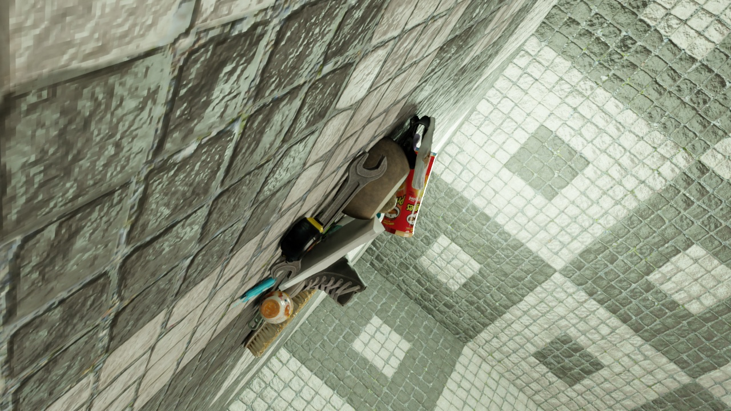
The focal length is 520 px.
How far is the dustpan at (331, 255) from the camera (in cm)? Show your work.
Edges: (278, 287), (381, 222)
True span across the line of sight ≈ 23.4 cm
Span in pixels = √((381 - 278)² + (287 - 222)²) = 122 px
Distance = focal length × true span / span in pixels = 520 × 23.4 / 122 = 99.7 cm
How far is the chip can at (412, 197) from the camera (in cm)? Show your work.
Edges: (431, 152), (406, 237)
True span across the line of sight ≈ 21.6 cm
Span in pixels = √((431 - 406)² + (237 - 152)²) = 89 px
Distance = focal length × true span / span in pixels = 520 × 21.6 / 89 = 126.2 cm
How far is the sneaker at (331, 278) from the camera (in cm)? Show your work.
Edges: (303, 288), (347, 260)
True span across the line of sight ≈ 11.7 cm
Span in pixels = √((347 - 303)² + (288 - 260)²) = 52 px
Distance = focal length × true span / span in pixels = 520 × 11.7 / 52 = 117.0 cm
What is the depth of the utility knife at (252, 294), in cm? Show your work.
Edges: (229, 308), (275, 278)
True span across the line of sight ≈ 8.9 cm
Span in pixels = √((275 - 229)² + (308 - 278)²) = 55 px
Distance = focal length × true span / span in pixels = 520 × 8.9 / 55 = 84.1 cm
